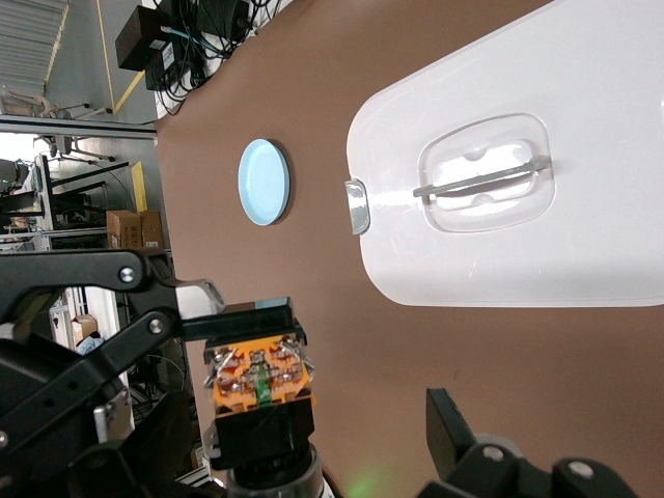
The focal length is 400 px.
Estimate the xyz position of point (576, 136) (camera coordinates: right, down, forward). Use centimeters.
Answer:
(18.3, -8.7, 30.1)

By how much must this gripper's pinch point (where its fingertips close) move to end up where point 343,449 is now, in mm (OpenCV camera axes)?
(30, 337, 633)

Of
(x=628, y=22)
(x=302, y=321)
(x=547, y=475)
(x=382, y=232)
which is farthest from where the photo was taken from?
(x=302, y=321)

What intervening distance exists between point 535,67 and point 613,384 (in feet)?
1.144

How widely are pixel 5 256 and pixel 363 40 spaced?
62.1 centimetres

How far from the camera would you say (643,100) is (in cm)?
26.9

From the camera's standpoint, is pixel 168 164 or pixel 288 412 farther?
pixel 168 164

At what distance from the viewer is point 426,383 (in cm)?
62.5

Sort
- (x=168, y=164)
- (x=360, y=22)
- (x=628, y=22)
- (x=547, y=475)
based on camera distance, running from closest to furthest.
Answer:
(x=547, y=475)
(x=628, y=22)
(x=360, y=22)
(x=168, y=164)

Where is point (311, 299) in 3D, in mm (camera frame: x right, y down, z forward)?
(-46, 98, 812)

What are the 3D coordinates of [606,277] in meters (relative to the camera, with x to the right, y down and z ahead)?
(0.205, 0.020, 0.299)

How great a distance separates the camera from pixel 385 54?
60.9 centimetres

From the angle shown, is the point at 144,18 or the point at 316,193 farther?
the point at 144,18

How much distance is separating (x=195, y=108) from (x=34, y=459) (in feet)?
3.617

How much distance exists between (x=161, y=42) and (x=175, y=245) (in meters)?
0.598

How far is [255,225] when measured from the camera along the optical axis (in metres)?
0.937

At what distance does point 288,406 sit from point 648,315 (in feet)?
1.421

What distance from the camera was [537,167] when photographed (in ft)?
1.065

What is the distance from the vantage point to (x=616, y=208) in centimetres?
28.8

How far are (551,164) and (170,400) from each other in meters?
0.314

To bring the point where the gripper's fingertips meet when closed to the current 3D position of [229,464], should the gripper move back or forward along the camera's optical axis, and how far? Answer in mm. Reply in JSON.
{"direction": "back", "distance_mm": 33}

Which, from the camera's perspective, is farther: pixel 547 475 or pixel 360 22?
pixel 360 22

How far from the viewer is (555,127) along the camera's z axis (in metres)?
0.311

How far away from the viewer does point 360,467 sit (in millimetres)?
766

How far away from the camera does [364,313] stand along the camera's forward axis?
27.77 inches

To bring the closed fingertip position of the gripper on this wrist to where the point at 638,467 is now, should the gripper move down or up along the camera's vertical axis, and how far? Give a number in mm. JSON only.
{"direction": "down", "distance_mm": 174}

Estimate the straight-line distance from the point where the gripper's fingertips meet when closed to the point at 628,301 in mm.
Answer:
262
